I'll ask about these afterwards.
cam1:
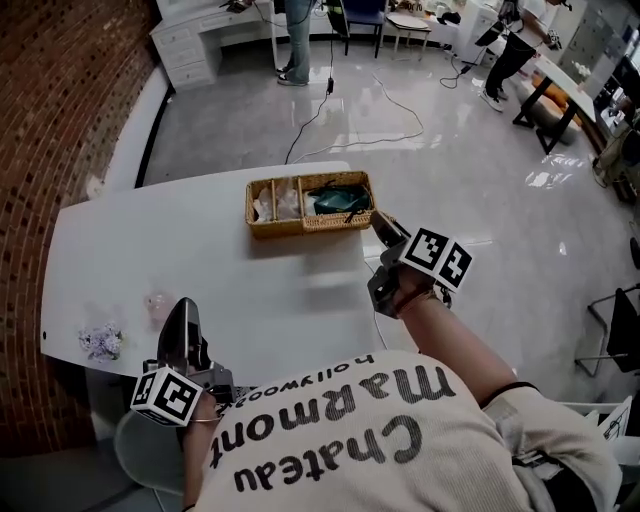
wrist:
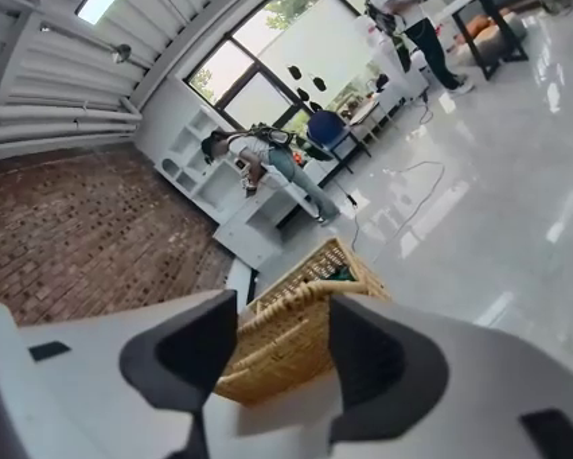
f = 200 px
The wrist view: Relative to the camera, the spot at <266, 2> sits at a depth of 182 centimeters.
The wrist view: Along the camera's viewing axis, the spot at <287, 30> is 206 centimeters out.
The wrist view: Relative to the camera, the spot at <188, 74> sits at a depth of 222 centimeters.
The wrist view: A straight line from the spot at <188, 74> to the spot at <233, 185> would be 180 centimeters long.
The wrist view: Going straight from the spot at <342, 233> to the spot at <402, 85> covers 226 centimeters.
